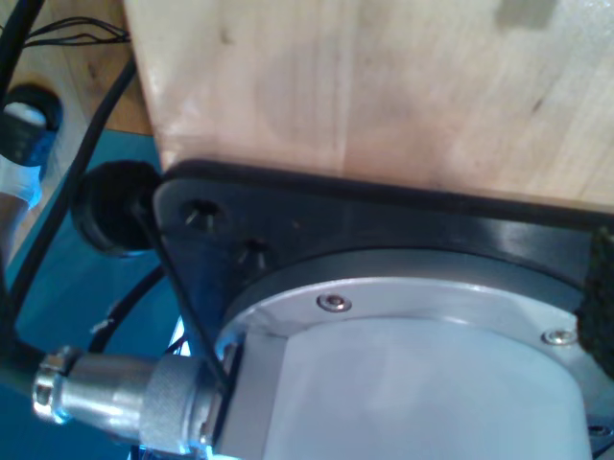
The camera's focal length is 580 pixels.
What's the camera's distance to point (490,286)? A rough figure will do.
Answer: I'd say 13 cm.
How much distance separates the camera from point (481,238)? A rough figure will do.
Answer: That's 13 cm.
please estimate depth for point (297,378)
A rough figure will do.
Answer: Roughly 14 cm.
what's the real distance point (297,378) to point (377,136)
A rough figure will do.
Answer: Close to 6 cm.
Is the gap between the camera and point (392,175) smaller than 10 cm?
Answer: No.
